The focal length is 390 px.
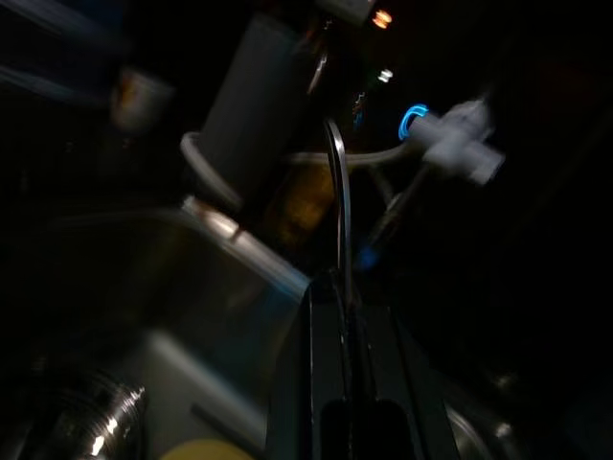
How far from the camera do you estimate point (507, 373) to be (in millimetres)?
491

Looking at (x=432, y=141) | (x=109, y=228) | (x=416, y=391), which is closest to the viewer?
(x=416, y=391)

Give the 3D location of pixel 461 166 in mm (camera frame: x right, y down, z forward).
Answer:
(126, -47, 312)

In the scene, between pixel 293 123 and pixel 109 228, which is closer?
pixel 109 228

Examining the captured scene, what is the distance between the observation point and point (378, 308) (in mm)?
88

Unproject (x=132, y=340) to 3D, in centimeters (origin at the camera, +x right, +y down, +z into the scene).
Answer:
(-22.4, 15.1, 50.2)

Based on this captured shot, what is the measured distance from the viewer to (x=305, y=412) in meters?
0.066

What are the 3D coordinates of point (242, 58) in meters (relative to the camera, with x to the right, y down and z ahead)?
(-0.076, -0.201, 0.472)

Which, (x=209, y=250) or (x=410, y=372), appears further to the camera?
(x=209, y=250)

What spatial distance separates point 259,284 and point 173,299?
121mm

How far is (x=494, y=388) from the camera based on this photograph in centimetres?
46.0

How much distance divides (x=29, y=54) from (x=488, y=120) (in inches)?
20.95

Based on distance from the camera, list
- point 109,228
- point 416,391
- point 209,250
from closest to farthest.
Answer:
point 416,391 < point 109,228 < point 209,250

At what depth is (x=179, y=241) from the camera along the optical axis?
0.490 metres

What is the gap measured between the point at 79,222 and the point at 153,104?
0.865ft

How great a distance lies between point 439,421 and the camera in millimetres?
67

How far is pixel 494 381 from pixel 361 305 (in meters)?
0.473

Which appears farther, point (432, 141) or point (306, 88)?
point (306, 88)

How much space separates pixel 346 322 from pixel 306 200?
0.453 metres

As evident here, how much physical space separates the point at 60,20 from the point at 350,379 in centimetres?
57.0

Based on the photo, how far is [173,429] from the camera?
450 millimetres

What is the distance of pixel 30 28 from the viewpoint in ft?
1.529

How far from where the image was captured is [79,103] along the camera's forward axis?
533 millimetres
